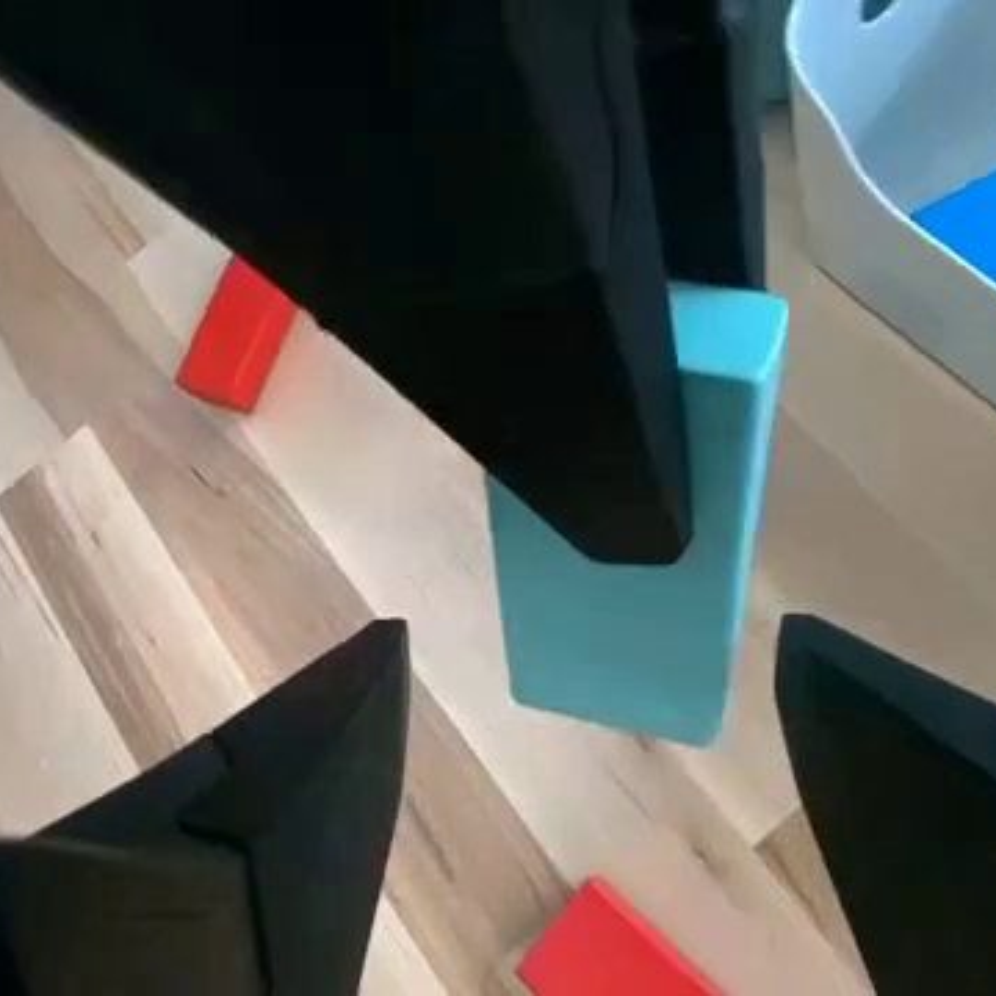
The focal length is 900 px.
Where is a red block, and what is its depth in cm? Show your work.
Location: (239, 336)
Edges: (203, 321), (276, 354)
Apparent size = √((276 - 203)² + (354 - 321)²) = 80 px
Real size ≈ 2.7 cm
Distance from the camera = focal length · real size / apparent size = 900 · 2.7 / 80 = 30.4 cm
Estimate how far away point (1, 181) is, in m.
0.37
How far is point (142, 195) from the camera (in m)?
0.35
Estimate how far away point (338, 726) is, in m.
0.08
